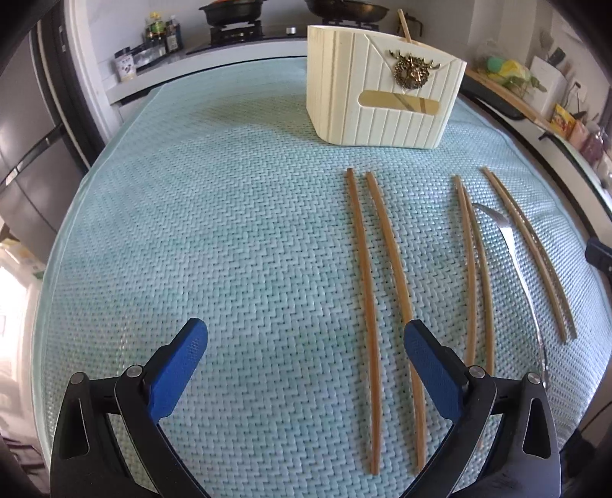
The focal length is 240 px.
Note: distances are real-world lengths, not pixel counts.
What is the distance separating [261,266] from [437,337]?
0.108 metres

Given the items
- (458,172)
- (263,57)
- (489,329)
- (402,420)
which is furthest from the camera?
(263,57)

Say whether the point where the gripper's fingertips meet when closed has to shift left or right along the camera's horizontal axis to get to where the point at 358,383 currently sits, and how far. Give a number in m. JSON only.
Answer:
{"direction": "right", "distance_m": 0.026}

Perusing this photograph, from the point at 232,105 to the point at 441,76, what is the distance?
10.29 inches

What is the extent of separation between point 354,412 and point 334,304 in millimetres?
57

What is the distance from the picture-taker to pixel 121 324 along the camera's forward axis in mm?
108

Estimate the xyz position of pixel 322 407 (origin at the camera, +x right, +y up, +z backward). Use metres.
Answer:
(0.008, -0.071, -0.092)

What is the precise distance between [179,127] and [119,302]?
23.0cm

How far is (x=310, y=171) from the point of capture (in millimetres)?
182

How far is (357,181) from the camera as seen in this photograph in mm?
175

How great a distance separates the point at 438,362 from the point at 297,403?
0.065 metres

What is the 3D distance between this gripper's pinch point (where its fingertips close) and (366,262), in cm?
4.7

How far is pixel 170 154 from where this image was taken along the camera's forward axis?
20.3cm

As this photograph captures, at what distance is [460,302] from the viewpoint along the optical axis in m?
0.119

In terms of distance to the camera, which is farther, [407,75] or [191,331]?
[407,75]

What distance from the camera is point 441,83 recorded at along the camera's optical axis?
6.17 inches

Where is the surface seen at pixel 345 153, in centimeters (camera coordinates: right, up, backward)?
(3.7, 9.0, -19.8)

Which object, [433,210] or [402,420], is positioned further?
[433,210]

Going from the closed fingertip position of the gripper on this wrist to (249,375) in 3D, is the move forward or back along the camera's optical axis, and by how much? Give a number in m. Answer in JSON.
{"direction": "back", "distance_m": 0.031}

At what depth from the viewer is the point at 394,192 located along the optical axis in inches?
6.65

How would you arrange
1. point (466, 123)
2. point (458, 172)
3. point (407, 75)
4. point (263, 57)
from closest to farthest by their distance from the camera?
point (407, 75), point (458, 172), point (466, 123), point (263, 57)

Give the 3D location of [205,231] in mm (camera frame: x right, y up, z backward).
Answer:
(-66, 15, -147)

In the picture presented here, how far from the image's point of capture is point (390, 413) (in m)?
0.089

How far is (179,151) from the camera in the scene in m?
0.204

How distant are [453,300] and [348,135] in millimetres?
176

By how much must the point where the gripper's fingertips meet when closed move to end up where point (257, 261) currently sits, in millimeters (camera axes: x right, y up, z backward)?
(-27, 30, -4)

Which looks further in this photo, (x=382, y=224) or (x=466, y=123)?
(x=466, y=123)
